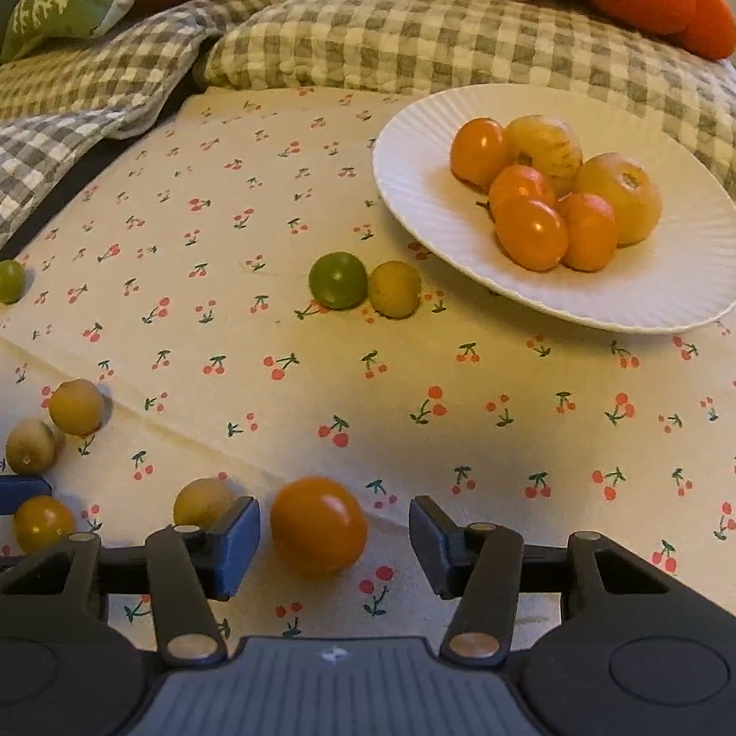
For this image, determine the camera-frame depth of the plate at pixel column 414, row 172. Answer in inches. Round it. Approx. 9in.
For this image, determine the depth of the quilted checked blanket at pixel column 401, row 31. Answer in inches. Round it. Approx. 12in.
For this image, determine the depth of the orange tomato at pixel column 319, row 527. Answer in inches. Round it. Approx. 5in.
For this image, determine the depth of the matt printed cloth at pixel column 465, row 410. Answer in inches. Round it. Approx. 8in.
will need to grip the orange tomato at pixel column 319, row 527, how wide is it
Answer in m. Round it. Approx. 0.03m.
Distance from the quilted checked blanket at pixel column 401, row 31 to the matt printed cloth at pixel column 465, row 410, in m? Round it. Approx. 0.31m.
